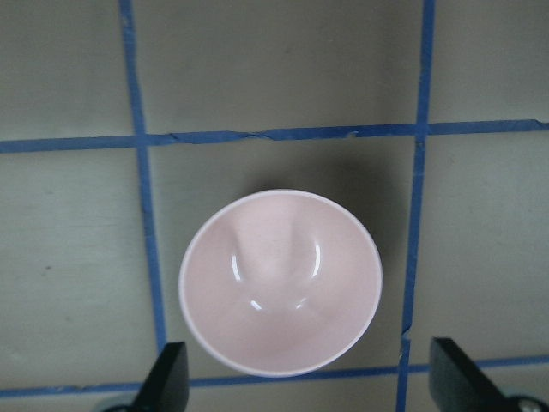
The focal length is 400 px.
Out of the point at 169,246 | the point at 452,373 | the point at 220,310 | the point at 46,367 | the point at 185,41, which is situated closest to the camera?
the point at 452,373

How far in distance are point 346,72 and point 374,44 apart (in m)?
0.031

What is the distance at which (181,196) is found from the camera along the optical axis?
0.341 meters

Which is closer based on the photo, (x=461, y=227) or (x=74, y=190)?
(x=74, y=190)

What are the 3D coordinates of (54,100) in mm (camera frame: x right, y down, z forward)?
(-179, -82, 314)

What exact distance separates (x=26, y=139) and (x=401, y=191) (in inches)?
12.51

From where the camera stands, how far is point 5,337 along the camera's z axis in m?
0.366

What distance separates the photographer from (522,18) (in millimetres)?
315

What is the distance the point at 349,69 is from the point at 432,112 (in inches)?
3.13

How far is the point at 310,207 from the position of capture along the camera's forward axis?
0.315 meters

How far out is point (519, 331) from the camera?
1.287 ft

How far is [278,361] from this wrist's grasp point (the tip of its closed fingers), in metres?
0.177

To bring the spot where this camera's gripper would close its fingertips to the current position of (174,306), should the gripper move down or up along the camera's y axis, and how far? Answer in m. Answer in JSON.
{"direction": "down", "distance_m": 0.036}

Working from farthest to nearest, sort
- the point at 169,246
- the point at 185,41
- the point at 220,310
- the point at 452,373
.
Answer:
the point at 169,246, the point at 220,310, the point at 185,41, the point at 452,373

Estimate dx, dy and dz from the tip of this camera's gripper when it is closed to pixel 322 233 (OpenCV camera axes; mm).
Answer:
(25, -35, 178)

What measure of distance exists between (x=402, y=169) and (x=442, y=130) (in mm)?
46

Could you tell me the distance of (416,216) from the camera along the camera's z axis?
0.356m

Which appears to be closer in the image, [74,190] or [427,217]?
[74,190]

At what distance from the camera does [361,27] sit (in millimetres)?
312

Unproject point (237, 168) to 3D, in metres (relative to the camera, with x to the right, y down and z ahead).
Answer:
(-0.036, -0.029, 0.337)

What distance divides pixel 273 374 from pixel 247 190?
0.152 meters

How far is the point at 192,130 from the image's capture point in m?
0.326

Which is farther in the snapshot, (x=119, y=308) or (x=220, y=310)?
(x=119, y=308)

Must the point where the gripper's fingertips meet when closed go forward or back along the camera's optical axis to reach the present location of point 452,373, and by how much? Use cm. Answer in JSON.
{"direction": "back", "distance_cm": 3.2}

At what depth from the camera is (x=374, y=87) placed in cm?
32.4

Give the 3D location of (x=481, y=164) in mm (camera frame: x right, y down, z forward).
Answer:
(176, -34, 345)

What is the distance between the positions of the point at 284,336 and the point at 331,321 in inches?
1.69
